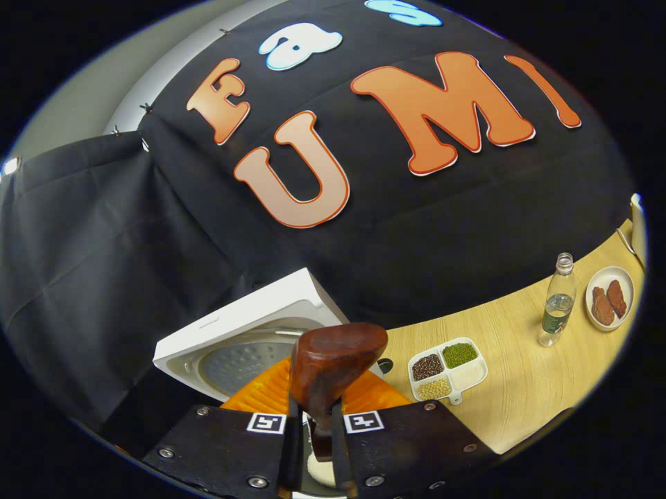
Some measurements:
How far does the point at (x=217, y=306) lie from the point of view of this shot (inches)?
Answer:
Roughly 29 in
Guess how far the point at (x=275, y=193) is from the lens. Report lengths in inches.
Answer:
Roughly 24 in
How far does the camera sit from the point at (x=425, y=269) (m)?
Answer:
Roughly 0.57 m
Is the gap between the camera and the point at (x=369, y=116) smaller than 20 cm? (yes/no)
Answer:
No
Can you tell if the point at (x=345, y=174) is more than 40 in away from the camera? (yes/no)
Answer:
No
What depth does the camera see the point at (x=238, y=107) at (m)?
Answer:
Roughly 0.48 m
